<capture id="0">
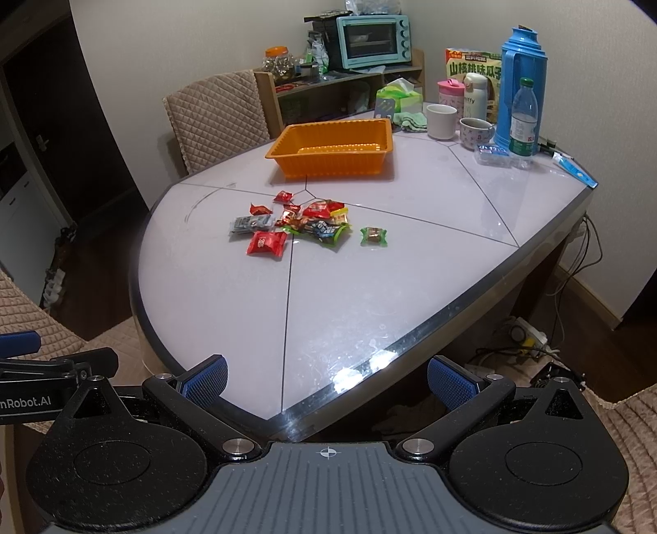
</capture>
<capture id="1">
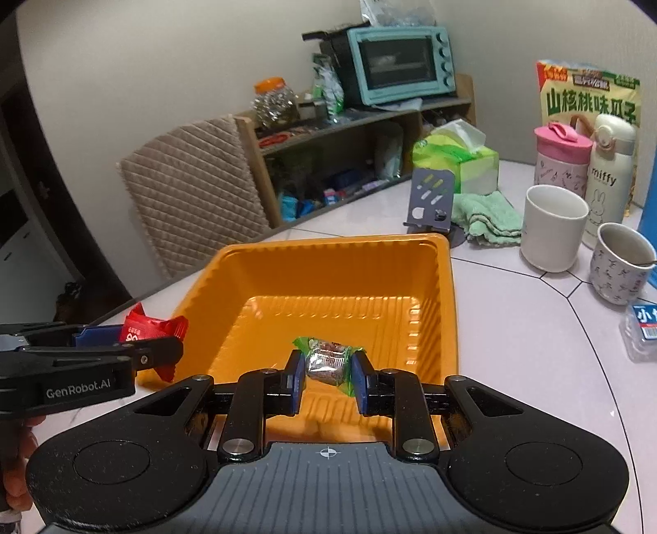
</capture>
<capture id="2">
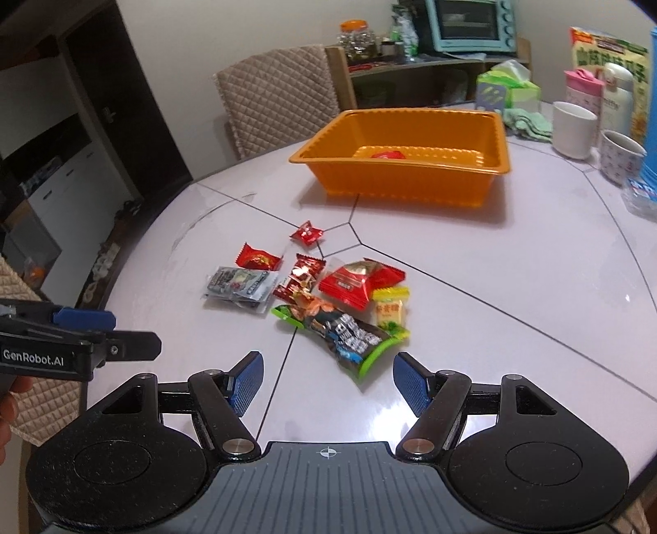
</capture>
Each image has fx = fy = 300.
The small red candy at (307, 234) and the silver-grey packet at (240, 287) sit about 3.9 inches from each other.
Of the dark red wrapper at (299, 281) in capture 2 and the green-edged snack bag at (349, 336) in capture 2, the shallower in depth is the green-edged snack bag.
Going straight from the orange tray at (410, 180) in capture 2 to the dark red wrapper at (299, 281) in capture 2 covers 7.1 inches.
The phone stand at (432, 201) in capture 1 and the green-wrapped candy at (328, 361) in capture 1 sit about 12.1 inches from each other.
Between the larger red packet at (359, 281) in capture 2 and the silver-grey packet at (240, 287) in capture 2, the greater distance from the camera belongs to the silver-grey packet.
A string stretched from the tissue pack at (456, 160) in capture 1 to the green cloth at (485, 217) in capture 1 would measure 4.8 inches.
